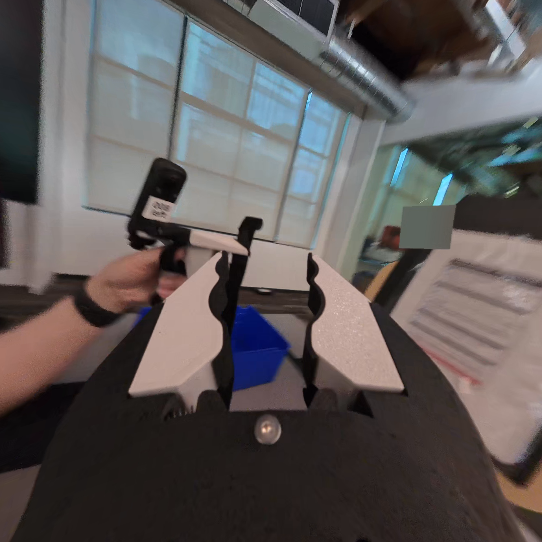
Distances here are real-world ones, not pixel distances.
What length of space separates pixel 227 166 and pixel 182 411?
3101 millimetres

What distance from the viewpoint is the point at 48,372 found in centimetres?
31.1

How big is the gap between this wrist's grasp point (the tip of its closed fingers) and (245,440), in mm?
116

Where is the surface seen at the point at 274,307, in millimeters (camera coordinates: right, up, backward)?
(42, -477, -2964)

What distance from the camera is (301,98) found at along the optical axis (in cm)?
295.8

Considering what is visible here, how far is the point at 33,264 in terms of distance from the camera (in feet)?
6.133

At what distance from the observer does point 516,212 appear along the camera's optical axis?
39.4 cm

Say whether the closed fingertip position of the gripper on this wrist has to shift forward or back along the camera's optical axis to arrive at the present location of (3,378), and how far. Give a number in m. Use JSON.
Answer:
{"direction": "forward", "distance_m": 0.134}

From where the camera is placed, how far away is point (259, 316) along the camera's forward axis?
613 millimetres

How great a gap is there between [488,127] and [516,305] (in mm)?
2971

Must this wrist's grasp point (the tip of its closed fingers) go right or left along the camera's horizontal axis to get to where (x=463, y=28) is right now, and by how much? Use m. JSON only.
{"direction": "right", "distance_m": 2.020}

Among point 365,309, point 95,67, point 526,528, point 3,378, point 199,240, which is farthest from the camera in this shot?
point 95,67

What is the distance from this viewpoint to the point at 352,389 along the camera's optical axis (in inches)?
2.47

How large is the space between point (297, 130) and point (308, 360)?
3.578 metres

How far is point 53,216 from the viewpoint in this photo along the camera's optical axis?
2.105 metres

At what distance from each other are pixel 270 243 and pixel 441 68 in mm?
2807

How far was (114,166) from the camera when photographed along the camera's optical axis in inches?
91.77

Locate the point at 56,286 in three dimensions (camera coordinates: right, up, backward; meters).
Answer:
(-2.028, -0.151, -2.154)

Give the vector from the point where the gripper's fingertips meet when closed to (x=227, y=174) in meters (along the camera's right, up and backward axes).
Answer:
(-0.546, 1.197, -2.684)

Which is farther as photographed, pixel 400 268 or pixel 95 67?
pixel 95 67

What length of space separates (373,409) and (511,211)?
21.53 inches

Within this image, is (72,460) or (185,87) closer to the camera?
(72,460)

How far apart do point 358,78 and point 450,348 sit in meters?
3.039

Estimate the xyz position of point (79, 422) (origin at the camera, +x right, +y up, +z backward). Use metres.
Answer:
(-0.046, -0.037, -0.055)

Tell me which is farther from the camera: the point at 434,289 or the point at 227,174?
the point at 227,174

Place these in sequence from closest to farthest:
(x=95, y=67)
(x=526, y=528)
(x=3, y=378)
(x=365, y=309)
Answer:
(x=365, y=309) → (x=3, y=378) → (x=526, y=528) → (x=95, y=67)

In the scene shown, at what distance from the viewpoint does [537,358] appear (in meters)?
0.287
